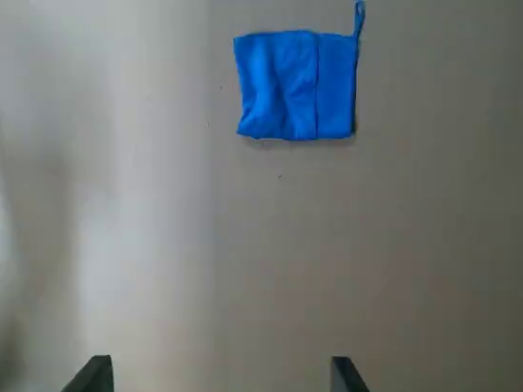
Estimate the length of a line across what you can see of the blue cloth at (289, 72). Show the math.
Actual size ≈ 16.7 cm
Edge pixels: (239, 75), (355, 69)
Size in the image = √((355 - 239)² + (75 - 69)²) = 116 px
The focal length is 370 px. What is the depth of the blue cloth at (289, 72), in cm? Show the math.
Depth = focal length · actual size / size in the image = 370 · 16.7 / 116 = 53.3 cm
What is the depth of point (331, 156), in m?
0.56
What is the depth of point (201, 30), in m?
0.52
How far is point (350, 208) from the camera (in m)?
0.58
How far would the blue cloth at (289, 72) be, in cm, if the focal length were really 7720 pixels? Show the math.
Depth = focal length · actual size / size in the image = 7720 · 16.7 / 116 = 1111.4 cm
